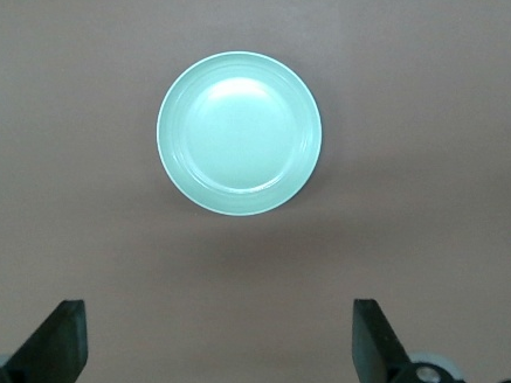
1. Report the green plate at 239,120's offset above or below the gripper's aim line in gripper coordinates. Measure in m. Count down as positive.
-0.049
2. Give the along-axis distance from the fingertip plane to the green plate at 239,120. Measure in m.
0.395
